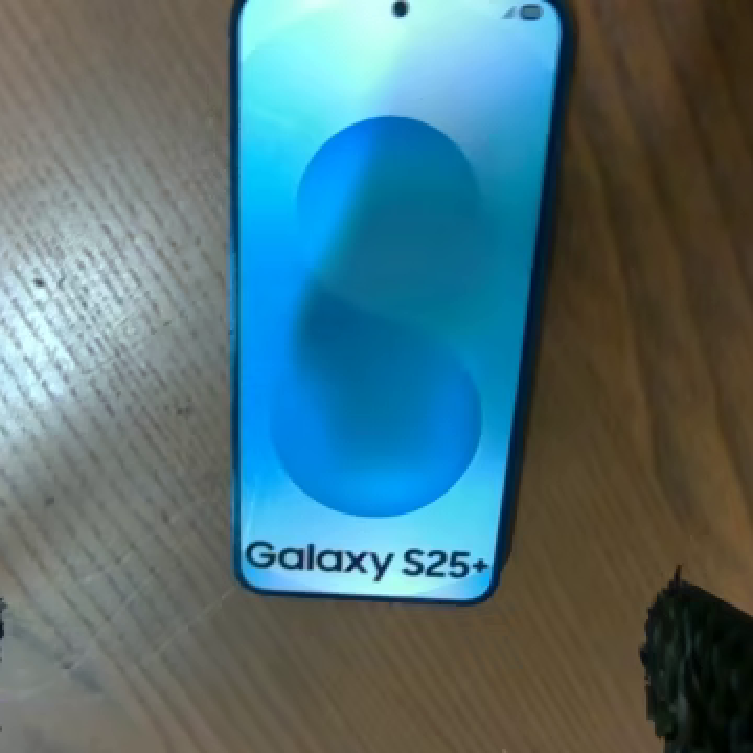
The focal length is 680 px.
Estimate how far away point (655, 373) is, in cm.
18.4
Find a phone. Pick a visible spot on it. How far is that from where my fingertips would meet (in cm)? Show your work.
Where the fingertips would meet: pixel (320, 618), depth: about 9.5 cm
Phone: pixel (398, 95), depth: about 15.6 cm
Ahead = object depth - fingertip depth = 15.6 - 9.5 = 6.1 cm
Right of the fingertips: about 1.7 cm
Down from the fingertips: about -9.9 cm
Distance = sqrt(ahead^2 + right^2 + down^2) = sqrt(6.1^2 + 1.7^2 + (-9.9)^2) = 11.8 cm
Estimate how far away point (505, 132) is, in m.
0.158
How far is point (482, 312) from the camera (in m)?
0.171
